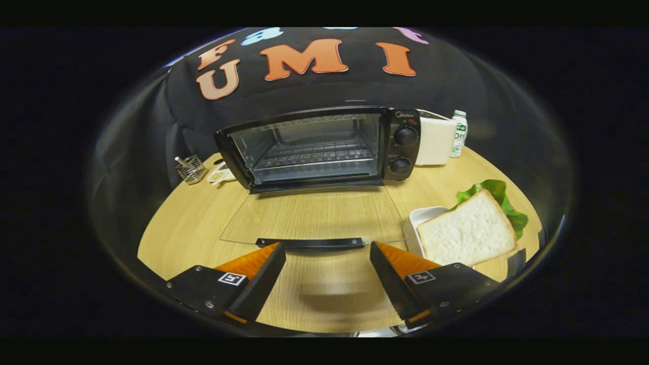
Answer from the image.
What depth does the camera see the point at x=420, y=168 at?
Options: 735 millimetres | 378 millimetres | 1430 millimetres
378 millimetres
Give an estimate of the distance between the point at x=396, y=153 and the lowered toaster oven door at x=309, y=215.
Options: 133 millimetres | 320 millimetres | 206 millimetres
206 millimetres
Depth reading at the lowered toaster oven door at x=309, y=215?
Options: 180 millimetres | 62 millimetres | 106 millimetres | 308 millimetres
308 millimetres
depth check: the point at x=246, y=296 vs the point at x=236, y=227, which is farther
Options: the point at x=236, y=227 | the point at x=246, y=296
the point at x=236, y=227
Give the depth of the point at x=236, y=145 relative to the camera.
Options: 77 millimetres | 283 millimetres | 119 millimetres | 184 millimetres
283 millimetres
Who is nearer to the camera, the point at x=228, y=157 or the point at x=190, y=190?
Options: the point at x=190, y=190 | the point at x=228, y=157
the point at x=228, y=157
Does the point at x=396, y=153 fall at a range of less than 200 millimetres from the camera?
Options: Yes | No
No
